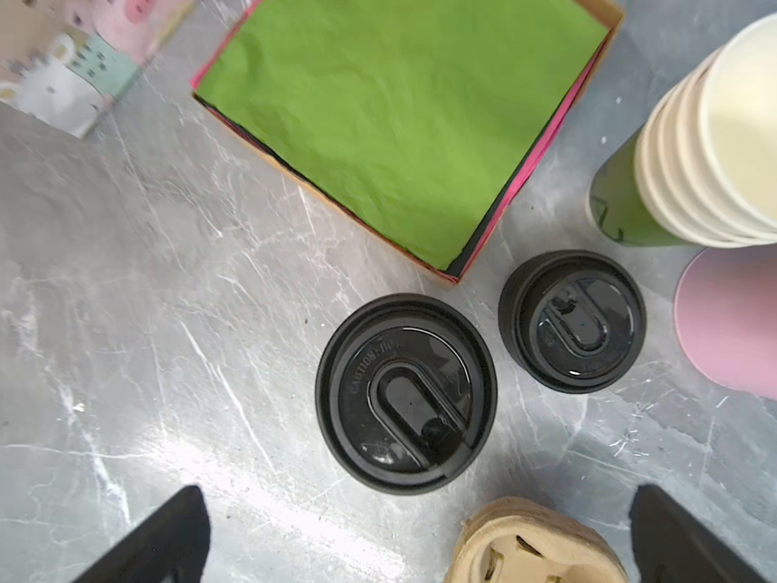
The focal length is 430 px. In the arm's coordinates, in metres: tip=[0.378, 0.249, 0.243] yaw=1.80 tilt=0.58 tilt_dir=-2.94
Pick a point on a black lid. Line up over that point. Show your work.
Black lid: at (405, 394)
Going straight down, the gripper lands at: (418, 412)
Error right in the picture ≈ -0.006 m
Error up in the picture ≈ 0.006 m
Picture right, in the arm's axes = (cos(yaw), sin(yaw)) = (cos(1.80), sin(1.80)) = (-0.227, 0.974)
Picture up, in the arm's axes = (-sin(yaw), cos(yaw)) = (-0.974, -0.227)
Move = error right * picture right + error up * picture up = -0.006 * (-0.227, 0.974) + 0.006 * (-0.974, -0.227) = (-0.004, -0.007) m
Target = tip + move = (0.378, 0.249) + (-0.004, -0.007) = (0.374, 0.242) m
Length of the move = sqrt((-0.004)^2 + (-0.007)^2) = 0.008 m
Lined up already (within 0.02 m)? 0.008 < 0.02, so yes
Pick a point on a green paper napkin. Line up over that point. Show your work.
Green paper napkin: at (401, 69)
Going straight down, the gripper lands at: (418, 412)
Error right in the picture ≈ -0.013 m
Error up in the picture ≈ 0.192 m
Picture right, in the arm's axes = (cos(yaw), sin(yaw)) = (cos(1.80), sin(1.80)) = (-0.227, 0.974)
Picture up, in the arm's axes = (-sin(yaw), cos(yaw)) = (-0.974, -0.227)
Move = error right * picture right + error up * picture up = -0.013 * (-0.227, 0.974) + 0.192 * (-0.974, -0.227) = (-0.184, -0.056) m
Target = tip + move = (0.378, 0.249) + (-0.184, -0.056) = (0.194, 0.193) m
Length of the move = sqrt((-0.184)^2 + (-0.056)^2) = 0.192 m
Lined up already (within 0.02 m)? 0.192 >= 0.02, so no
